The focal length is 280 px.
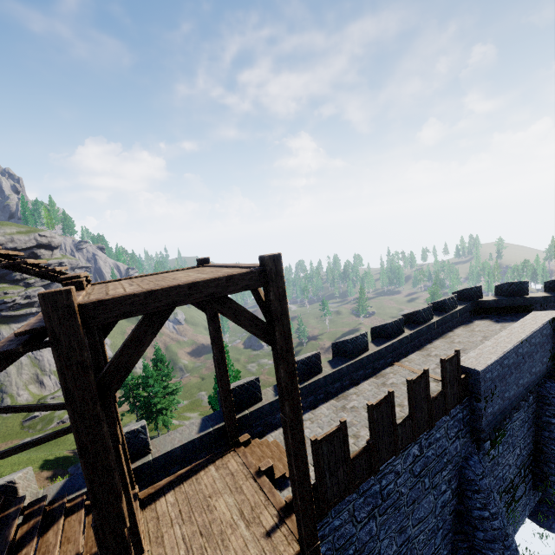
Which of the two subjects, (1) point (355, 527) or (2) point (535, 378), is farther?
(2) point (535, 378)

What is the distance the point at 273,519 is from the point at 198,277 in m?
5.89

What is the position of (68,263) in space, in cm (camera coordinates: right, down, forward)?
(-5901, -403, 7819)

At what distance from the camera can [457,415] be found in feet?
35.4

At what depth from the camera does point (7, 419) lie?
54656 millimetres

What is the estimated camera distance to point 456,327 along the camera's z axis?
17.6 metres

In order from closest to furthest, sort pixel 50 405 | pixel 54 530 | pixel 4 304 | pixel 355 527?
pixel 50 405
pixel 54 530
pixel 355 527
pixel 4 304

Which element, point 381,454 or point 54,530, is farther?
point 381,454

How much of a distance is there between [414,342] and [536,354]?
17.7ft

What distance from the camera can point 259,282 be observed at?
463 cm

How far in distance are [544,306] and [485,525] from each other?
1427 centimetres

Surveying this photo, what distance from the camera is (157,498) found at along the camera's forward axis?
735 centimetres

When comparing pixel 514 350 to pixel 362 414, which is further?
pixel 514 350

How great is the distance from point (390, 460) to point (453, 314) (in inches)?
476

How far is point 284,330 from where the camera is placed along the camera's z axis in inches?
192

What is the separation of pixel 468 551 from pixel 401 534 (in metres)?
4.54

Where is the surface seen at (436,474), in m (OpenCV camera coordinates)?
(5.83, 7.23, 10.16)

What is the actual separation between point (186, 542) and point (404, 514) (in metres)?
7.22

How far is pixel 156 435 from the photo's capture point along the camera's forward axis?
44.8 meters

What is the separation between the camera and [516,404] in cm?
1277

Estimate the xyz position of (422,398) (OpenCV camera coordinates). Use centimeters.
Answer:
(491, 409, 938)

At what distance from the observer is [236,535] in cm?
613

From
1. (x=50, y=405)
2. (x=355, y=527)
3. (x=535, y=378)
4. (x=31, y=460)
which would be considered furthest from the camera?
(x=31, y=460)
